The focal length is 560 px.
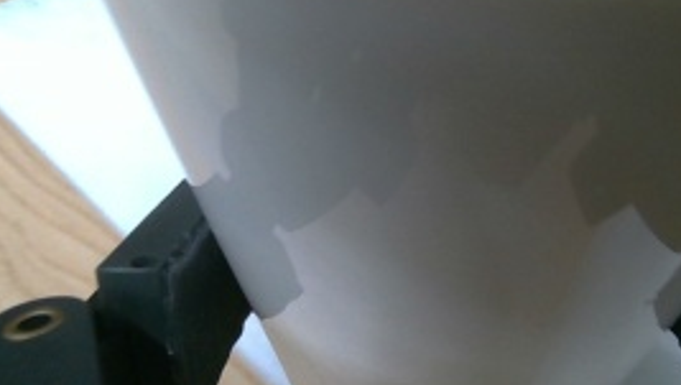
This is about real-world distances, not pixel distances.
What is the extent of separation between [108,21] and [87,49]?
0.055ft

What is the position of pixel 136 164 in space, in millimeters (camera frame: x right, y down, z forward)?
(-60, -9, 170)

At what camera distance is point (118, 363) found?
71 mm

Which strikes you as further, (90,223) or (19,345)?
(90,223)

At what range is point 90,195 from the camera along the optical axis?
0.16m

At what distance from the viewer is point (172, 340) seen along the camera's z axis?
0.07m

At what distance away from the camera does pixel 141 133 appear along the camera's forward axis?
0.18 m

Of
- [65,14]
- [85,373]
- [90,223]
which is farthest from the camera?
[65,14]

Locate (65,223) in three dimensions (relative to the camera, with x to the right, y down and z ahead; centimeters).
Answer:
(-8.2, 0.9, 17.7)

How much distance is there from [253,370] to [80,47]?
0.433ft

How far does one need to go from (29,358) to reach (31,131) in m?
0.14

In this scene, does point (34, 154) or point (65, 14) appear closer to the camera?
point (34, 154)

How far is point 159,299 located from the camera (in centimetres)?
6.9

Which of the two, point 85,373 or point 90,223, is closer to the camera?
point 85,373

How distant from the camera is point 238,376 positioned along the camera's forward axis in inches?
5.81

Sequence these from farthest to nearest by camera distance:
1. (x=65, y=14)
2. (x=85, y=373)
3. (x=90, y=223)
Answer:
(x=65, y=14) → (x=90, y=223) → (x=85, y=373)

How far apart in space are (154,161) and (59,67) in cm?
5.9

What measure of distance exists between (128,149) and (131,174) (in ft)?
0.03

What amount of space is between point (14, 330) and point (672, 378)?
12.4 centimetres

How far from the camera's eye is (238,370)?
0.15 metres

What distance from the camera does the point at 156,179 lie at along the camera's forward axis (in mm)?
167

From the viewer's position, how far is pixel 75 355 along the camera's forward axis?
0.06 metres

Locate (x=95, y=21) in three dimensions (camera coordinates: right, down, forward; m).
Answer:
(-0.091, -0.064, 0.211)
